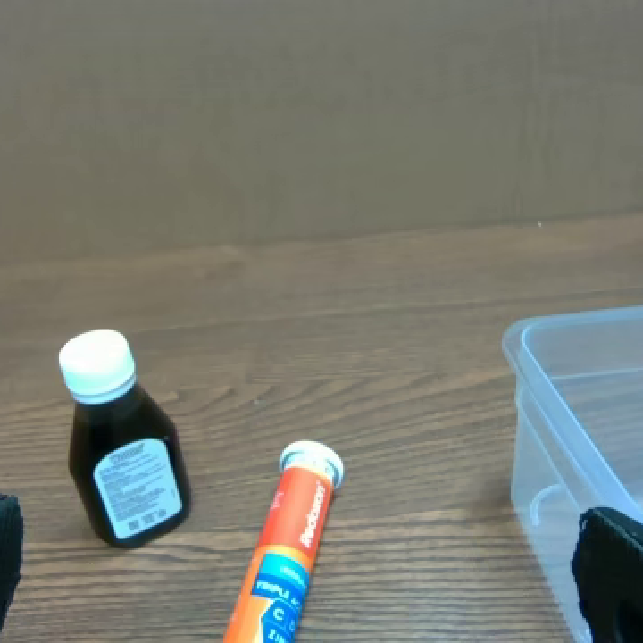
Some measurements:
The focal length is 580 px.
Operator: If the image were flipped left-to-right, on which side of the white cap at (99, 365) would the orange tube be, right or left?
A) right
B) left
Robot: B
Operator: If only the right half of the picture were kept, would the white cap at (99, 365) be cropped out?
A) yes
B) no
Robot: A
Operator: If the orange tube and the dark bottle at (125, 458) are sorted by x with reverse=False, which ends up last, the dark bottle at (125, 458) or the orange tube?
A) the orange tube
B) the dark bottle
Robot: A
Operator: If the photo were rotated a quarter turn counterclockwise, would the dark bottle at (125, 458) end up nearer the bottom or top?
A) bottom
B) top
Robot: A
